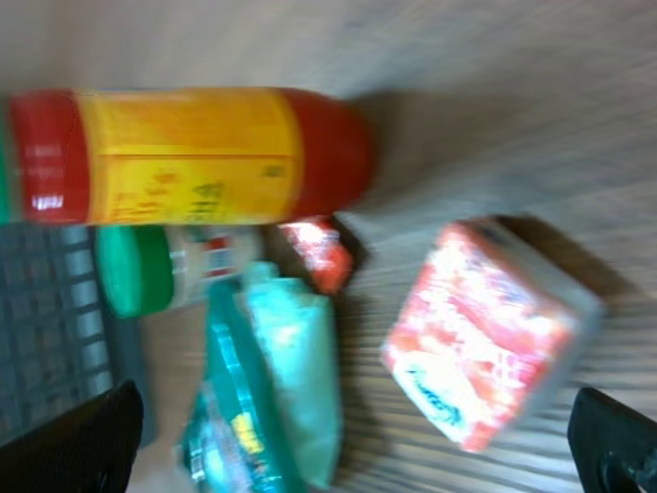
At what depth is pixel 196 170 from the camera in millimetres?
159

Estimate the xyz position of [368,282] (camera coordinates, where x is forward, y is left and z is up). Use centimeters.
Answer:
(22.7, -2.1, -1.9)

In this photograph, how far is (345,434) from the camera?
26.0cm

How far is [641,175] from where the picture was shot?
0.128m

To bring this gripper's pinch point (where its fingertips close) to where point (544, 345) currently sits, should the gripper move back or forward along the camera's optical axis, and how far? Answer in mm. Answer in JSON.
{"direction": "forward", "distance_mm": 38}

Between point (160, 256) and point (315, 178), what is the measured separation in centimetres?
11.8

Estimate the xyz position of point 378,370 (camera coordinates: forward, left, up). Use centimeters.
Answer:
(23.0, -2.6, -6.4)

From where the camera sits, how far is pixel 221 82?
1.052ft

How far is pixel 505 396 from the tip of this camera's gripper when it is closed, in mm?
76

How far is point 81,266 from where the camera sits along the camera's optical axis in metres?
0.519

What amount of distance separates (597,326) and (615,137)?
62 mm

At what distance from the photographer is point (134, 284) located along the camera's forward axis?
0.255 metres

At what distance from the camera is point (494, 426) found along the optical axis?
151mm

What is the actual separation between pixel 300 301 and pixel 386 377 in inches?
2.33

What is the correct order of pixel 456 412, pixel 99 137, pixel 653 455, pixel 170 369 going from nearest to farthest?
1. pixel 653 455
2. pixel 99 137
3. pixel 456 412
4. pixel 170 369

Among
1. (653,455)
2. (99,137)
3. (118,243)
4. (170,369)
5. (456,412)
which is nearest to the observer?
(653,455)

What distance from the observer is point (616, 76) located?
5.10 inches

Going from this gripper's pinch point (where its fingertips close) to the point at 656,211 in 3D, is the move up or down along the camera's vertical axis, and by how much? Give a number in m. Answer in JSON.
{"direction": "up", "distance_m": 0.045}

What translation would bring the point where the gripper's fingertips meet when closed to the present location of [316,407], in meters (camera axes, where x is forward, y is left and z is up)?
(0.149, 0.012, -0.053)

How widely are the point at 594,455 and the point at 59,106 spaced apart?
16.7 cm

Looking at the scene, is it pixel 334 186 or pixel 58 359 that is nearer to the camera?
pixel 334 186

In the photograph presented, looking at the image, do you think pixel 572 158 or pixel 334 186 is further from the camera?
pixel 334 186

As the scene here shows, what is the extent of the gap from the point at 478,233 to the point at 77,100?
138mm

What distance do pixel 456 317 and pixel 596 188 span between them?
6.3cm

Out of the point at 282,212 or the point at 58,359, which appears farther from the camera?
the point at 58,359

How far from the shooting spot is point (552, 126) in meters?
0.146

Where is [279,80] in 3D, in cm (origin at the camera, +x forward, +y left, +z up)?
(26.4, 2.8, 9.8)
